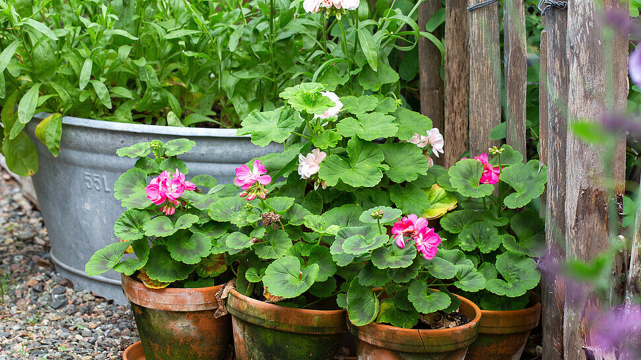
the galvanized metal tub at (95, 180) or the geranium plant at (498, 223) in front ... The geranium plant
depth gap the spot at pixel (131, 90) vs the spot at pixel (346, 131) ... 0.43 meters
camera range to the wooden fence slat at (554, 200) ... 1.63 meters
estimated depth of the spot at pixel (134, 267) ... 1.75 meters
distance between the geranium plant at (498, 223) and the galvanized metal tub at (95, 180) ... 0.87 meters
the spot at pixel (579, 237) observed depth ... 1.57 meters
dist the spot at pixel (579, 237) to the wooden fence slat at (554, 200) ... 0.09 meters
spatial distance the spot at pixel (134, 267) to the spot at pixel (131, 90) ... 0.56 meters
